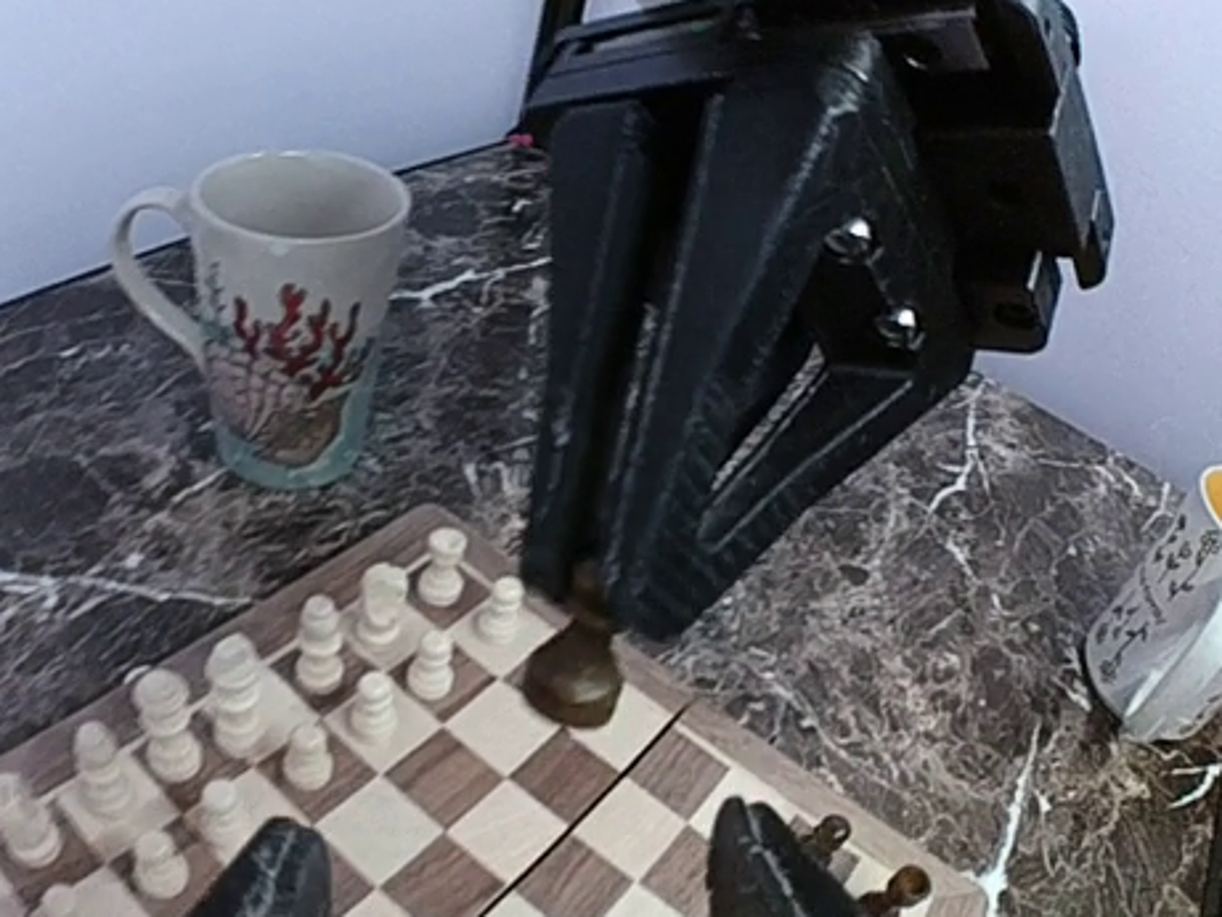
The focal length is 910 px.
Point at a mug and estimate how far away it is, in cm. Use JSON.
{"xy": [295, 388], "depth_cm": 38.1}
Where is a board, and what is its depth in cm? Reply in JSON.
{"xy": [531, 844], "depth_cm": 27.1}
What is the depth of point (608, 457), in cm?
13.1
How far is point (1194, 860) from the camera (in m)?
0.297
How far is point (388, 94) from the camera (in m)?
0.729
